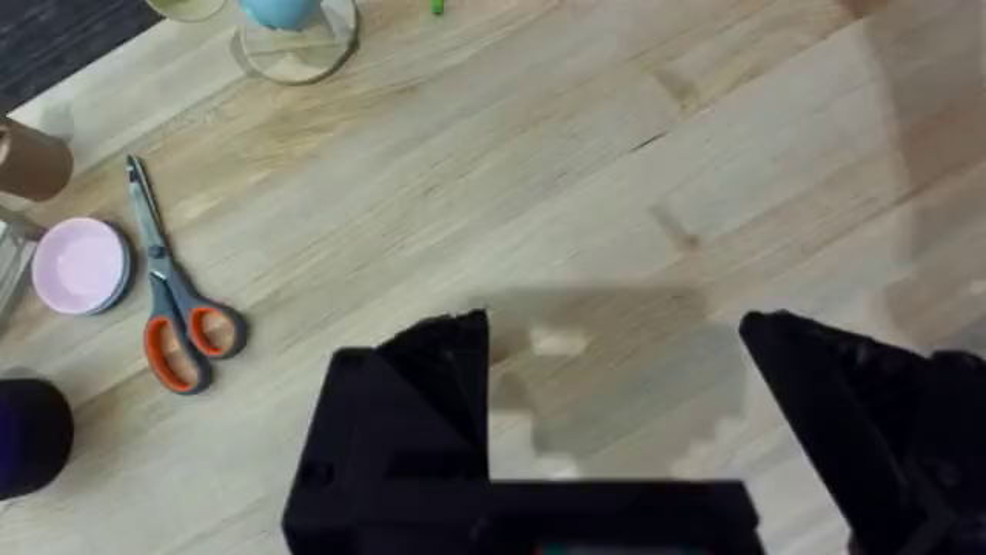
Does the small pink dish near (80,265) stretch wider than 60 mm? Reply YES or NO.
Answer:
YES
